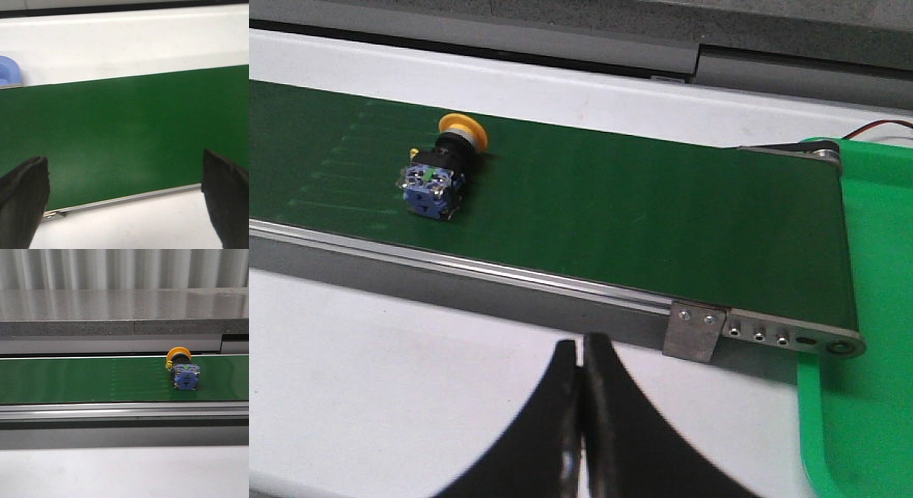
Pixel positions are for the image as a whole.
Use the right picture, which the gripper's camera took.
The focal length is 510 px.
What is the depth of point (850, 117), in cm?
52.9
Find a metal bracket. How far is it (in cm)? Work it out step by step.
Location: (698, 330)
Edges: (668, 327), (719, 338)
Span in the image = √((719 - 668)² + (338 - 327)²) = 52 px
Actual span ≈ 3.3 cm
Depth = focal length · actual span / span in the image = 510 · 3.3 / 52 = 32.4 cm
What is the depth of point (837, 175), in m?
0.382
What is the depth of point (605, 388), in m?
0.088
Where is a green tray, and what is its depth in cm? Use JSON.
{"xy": [871, 311], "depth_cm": 38.6}
